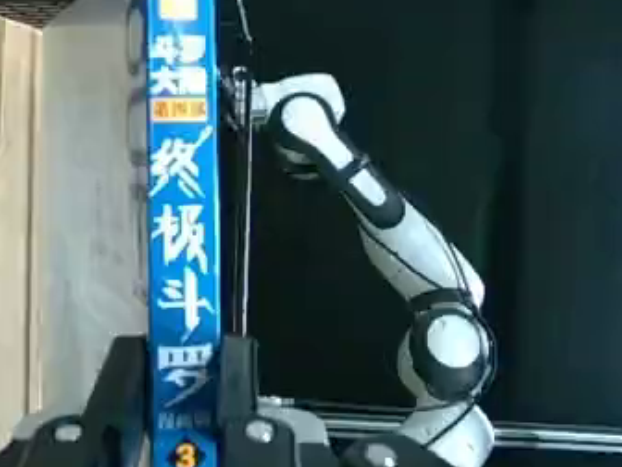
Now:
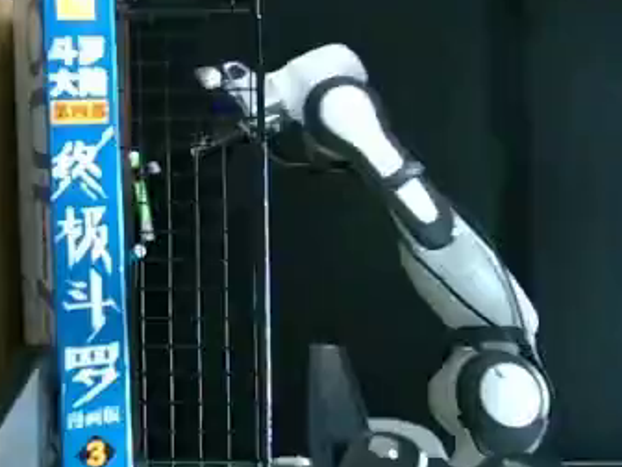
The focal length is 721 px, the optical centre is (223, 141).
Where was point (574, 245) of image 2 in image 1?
[562, 223]
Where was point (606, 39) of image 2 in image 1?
[607, 27]
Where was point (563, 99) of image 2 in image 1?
[561, 83]
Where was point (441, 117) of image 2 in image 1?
[442, 95]
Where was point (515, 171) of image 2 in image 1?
[510, 150]
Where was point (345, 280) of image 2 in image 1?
[340, 245]
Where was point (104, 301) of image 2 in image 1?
moved
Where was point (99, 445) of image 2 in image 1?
moved
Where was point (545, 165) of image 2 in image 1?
[539, 146]
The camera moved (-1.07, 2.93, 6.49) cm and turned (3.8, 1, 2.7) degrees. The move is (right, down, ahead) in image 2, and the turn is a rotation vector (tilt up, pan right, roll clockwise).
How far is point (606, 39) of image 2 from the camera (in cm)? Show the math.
Match in image 1: (607, 27)
Lens distortion: small
Without the rotation = (607, 27) rotated by (-3.8, -1, -2.7) degrees = (583, 59)
Shift in x = 583 - 606 = -23 px
Pixels from centre = 583 - 223 = 360 px
Depth = (focal length * move right - pixels from centre * move ahead) / shift = (721 * (-1.07) - 360 * 6.49) / (-23) = (-771.47 - 2336.4) / (-23) = -3107.87 / (-23) = 135.1 cm
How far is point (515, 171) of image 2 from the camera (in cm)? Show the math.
Match in image 1: (510, 150)
Lens distortion: small
Without the rotation = (510, 150) rotated by (-3.8, -1, -2.7) degrees = (497, 184)
Shift in x = 497 - 515 = -18 px
Pixels from centre = 497 - 223 = 274 px
Depth = (focal length * move right - pixels from centre * move ahead) / shift = (721 * (-1.07) - 274 * 6.49) / (-18) = (-771.47 - 1778.26) / (-18) = -2549.73 / (-18) = 141.7 cm
